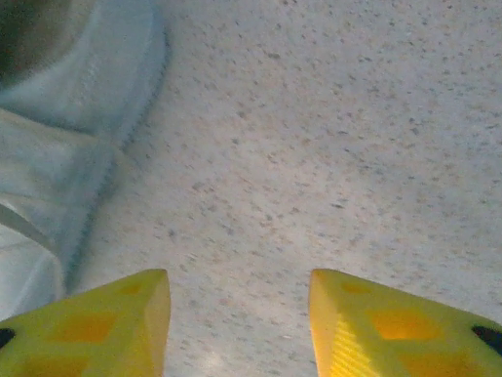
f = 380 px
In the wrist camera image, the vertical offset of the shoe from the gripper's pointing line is 0.9in up.
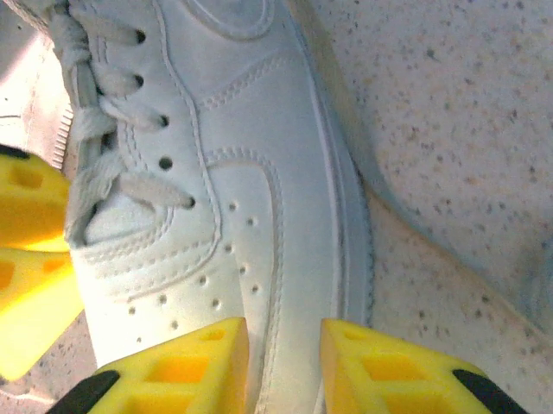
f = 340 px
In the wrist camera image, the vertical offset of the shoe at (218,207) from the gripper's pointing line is 1.2in up.
